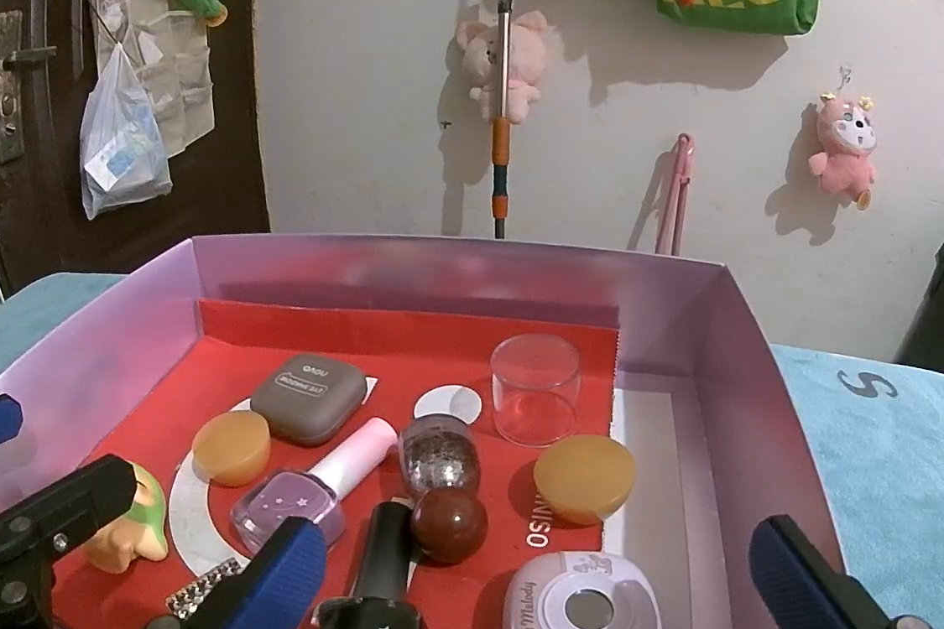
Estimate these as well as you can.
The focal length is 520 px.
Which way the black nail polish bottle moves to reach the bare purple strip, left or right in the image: right.
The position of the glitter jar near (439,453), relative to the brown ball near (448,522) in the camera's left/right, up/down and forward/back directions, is 0.2 inches to the left, 0.8 inches up and 0.8 inches forward.
